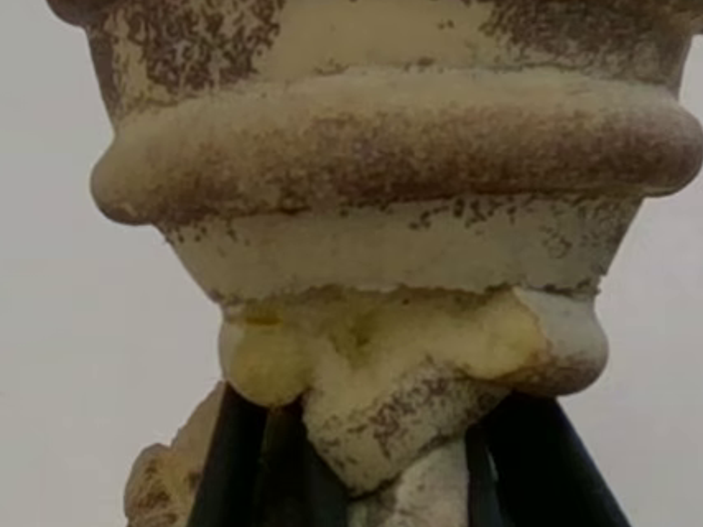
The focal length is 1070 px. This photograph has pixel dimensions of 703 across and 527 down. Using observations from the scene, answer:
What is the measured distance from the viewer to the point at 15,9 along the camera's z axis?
0.327 m

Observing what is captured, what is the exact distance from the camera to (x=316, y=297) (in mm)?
90

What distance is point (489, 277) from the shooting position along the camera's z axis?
0.289 ft

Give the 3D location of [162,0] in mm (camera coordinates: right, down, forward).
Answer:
(-15, -21, 87)

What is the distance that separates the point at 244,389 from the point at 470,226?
0.024m

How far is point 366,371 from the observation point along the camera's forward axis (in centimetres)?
8.9

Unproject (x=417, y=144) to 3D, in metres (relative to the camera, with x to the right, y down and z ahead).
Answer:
(0.005, -0.009, 0.080)

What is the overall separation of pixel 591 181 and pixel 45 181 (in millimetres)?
221

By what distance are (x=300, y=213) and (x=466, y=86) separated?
0.016m

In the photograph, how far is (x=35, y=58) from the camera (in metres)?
0.314

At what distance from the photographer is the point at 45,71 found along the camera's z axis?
0.311 metres

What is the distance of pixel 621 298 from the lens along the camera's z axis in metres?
0.287

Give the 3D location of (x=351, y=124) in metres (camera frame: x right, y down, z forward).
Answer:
(0.000, -0.010, 0.080)

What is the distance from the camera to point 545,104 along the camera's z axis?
0.083m

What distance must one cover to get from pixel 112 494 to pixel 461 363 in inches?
6.20

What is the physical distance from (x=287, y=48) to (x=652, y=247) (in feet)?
0.772

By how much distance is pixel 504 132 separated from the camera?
0.082 metres

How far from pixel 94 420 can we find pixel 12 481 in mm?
23
